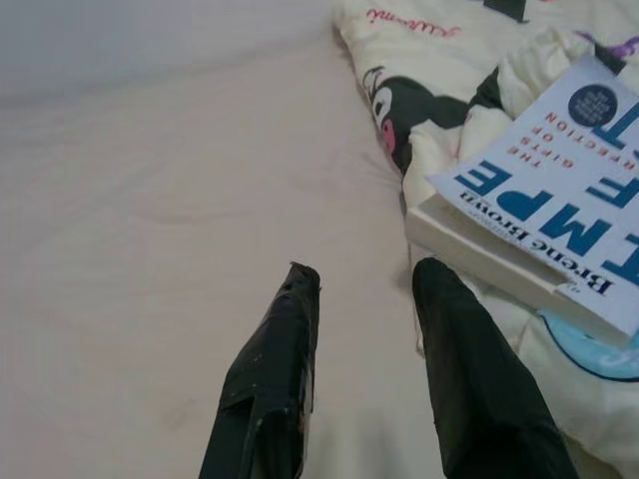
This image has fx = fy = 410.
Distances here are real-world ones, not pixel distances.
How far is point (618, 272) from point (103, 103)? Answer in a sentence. The distance from point (618, 272) to point (103, 103) is 0.867 m.
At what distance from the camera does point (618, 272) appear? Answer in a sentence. Point (618, 272) has a depth from the camera of 0.227 m.
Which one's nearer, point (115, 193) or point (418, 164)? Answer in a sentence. Of point (115, 193) and point (418, 164), the lower depth value goes to point (418, 164).
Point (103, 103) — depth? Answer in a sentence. Point (103, 103) is at a depth of 0.789 m.
